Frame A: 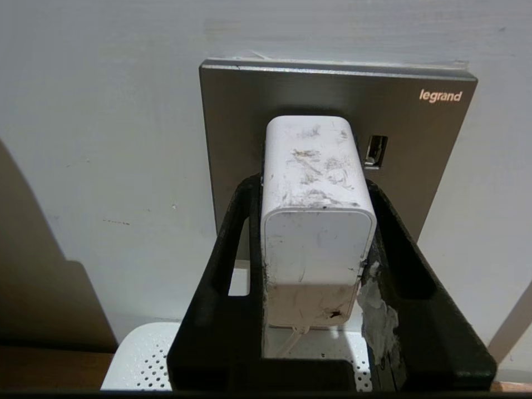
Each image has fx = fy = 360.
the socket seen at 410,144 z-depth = 129 millimetres
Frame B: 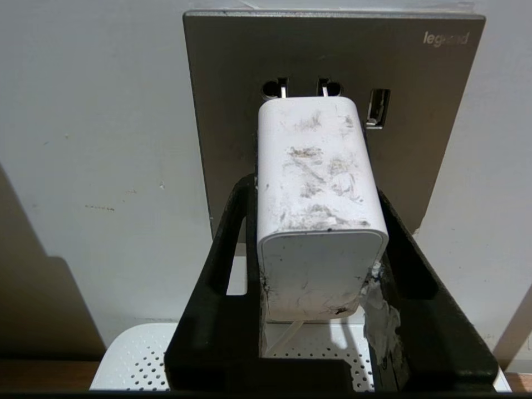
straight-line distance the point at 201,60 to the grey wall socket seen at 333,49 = 42 millimetres
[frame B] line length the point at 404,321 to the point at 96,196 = 142 millimetres
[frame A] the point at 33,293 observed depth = 232 millimetres
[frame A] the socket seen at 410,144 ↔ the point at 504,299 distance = 120 millimetres
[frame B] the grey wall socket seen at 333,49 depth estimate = 112 millimetres
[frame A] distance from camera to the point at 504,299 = 187 millimetres
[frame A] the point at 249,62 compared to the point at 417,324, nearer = the point at 417,324
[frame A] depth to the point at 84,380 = 245 millimetres
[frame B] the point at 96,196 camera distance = 166 millimetres
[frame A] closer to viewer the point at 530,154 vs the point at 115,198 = the point at 530,154
